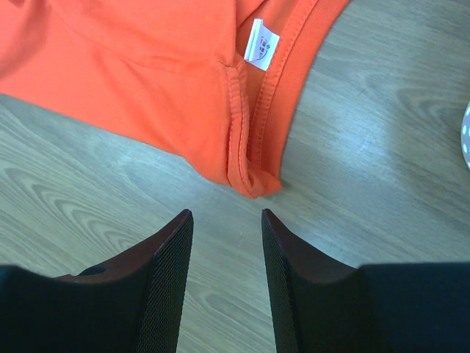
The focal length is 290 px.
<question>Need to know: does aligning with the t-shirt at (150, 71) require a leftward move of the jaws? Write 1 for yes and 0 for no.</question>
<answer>1</answer>
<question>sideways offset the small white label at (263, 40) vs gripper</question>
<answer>2.4 cm to the right</answer>
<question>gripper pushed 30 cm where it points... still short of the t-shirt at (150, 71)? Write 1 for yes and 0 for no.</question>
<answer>0</answer>
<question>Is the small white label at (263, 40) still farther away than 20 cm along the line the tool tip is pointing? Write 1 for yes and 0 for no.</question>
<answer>0</answer>
